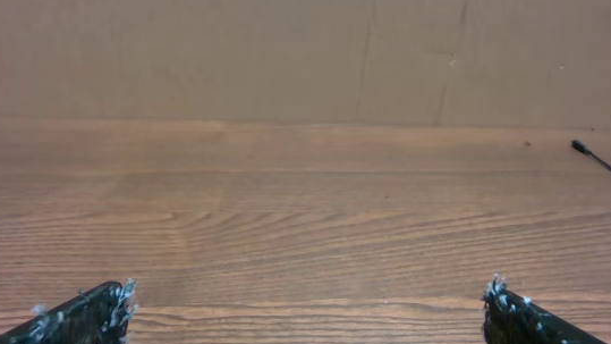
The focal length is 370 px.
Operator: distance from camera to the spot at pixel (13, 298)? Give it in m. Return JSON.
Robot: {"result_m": 0.293}
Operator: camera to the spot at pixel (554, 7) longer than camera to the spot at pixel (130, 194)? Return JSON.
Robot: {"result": true}
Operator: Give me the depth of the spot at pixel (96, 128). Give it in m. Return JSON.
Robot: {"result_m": 0.566}
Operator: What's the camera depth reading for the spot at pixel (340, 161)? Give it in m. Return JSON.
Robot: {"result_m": 0.515}
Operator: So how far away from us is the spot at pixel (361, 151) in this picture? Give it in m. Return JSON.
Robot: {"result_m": 0.546}
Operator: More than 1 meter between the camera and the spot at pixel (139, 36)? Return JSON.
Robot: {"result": false}
